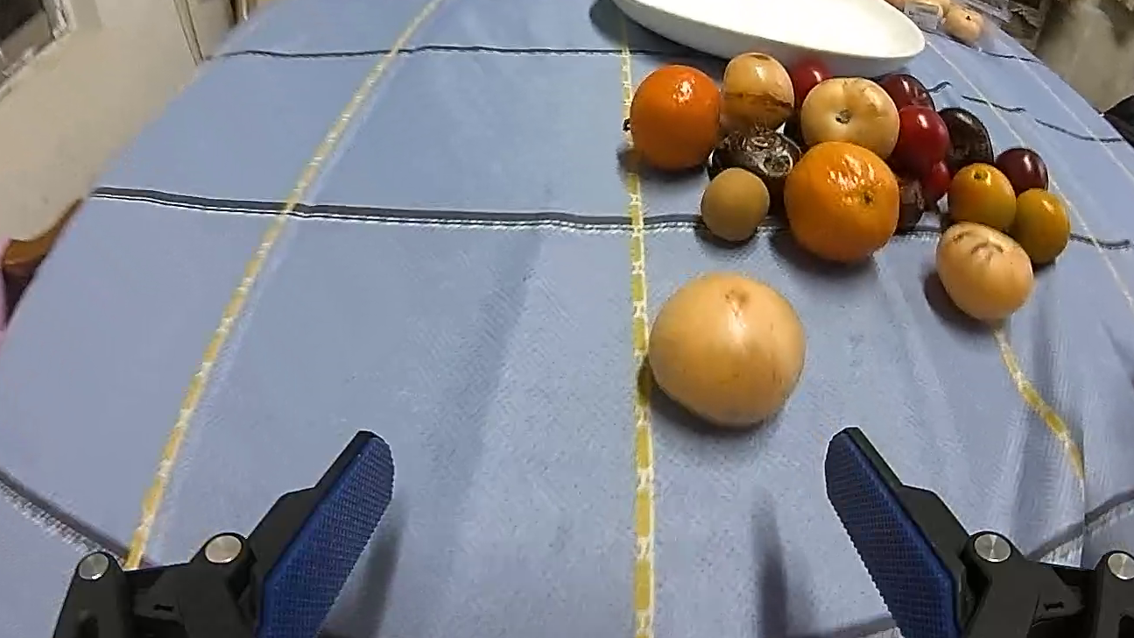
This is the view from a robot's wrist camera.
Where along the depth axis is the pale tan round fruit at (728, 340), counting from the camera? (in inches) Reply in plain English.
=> The pale tan round fruit at (728, 340) lies at roughly 5.5 inches from the camera.
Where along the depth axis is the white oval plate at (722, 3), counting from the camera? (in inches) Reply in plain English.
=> The white oval plate at (722, 3) lies at roughly 16.1 inches from the camera.
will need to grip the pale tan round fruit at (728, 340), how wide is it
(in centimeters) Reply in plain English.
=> The pale tan round fruit at (728, 340) is approximately 4.4 centimeters in width.
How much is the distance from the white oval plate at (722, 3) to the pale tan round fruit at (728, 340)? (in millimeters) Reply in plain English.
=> Measured point to point, the white oval plate at (722, 3) and the pale tan round fruit at (728, 340) are 374 millimeters apart.
